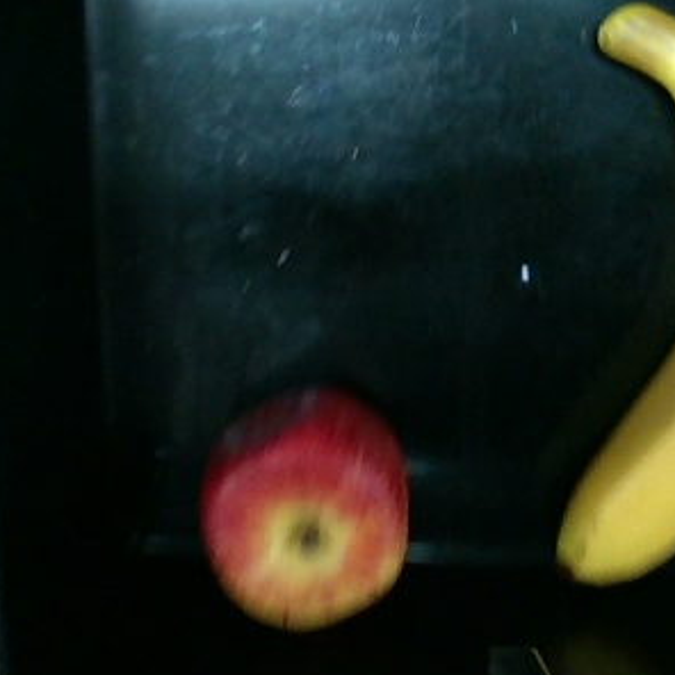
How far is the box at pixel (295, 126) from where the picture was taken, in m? 0.291 meters
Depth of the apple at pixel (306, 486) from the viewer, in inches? 10.4 inches
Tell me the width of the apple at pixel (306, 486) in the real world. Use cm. 6.3 centimeters
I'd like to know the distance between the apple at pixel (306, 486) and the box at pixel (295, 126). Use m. 0.117 meters
